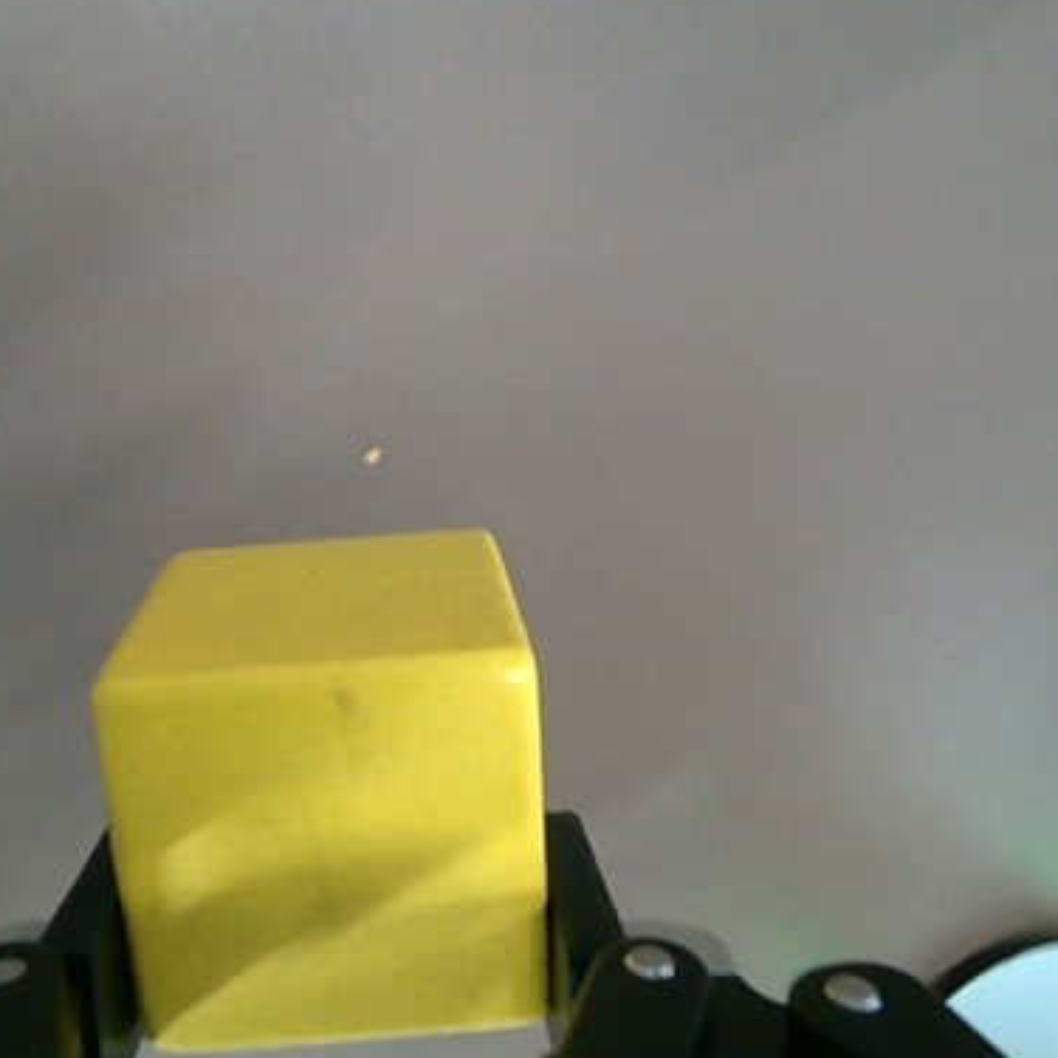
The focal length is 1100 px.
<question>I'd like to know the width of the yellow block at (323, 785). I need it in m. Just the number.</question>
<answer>0.049</answer>
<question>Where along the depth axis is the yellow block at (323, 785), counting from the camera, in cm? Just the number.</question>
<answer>12.1</answer>
